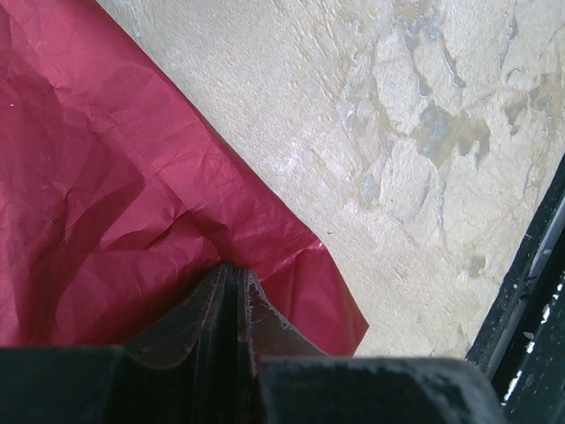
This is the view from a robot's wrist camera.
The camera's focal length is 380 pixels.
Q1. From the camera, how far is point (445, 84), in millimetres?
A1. Roughly 187 mm

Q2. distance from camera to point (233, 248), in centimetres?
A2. Roughly 14.3 cm

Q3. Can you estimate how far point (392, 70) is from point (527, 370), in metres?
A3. Roughly 0.191 m

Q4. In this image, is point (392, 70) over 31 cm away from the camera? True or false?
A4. False

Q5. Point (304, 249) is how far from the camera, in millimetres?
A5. Roughly 159 mm

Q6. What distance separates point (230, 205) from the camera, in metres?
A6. Roughly 0.140 m

